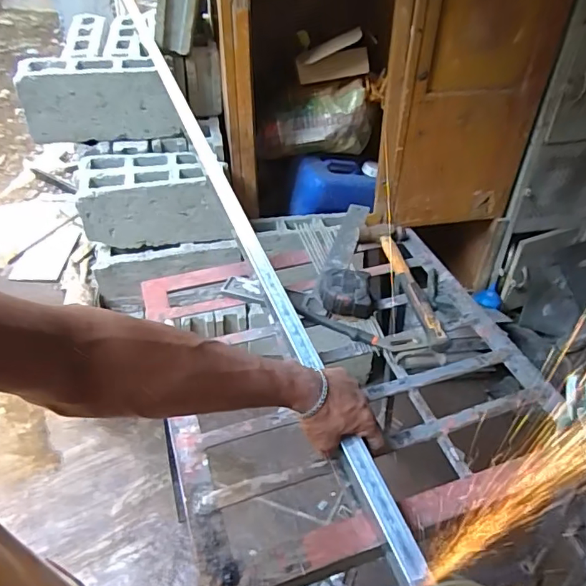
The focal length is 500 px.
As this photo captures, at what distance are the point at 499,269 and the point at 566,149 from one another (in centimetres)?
46.6

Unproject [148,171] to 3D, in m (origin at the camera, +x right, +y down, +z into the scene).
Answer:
(-0.386, -0.324, 1.338)

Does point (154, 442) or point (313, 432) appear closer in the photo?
point (313, 432)

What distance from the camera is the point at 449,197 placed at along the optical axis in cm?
169.7

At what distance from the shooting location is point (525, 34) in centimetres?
141.9

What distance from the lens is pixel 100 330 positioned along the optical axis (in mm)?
395

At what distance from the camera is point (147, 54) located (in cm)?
136.4

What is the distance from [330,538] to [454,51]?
52.38 inches

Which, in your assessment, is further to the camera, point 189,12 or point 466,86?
point 466,86

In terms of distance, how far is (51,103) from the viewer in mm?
1299

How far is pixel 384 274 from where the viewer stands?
0.922 m

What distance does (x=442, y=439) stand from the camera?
669 mm

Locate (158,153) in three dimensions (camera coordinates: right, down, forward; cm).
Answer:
(-38.0, -39.2, 140.8)

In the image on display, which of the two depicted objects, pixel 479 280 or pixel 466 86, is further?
pixel 479 280

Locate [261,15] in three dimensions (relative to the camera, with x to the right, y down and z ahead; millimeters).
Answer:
(-85, -752, 1358)

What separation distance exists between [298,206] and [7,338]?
1.291 meters

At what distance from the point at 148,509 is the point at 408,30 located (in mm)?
1523

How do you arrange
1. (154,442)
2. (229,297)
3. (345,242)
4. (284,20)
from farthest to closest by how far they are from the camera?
(154,442)
(284,20)
(345,242)
(229,297)

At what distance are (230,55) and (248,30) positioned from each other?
0.096 m

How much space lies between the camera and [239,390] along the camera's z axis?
498 mm

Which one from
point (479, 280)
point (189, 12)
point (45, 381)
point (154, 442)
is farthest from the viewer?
point (479, 280)

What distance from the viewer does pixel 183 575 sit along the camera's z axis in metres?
1.339

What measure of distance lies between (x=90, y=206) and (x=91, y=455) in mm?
808
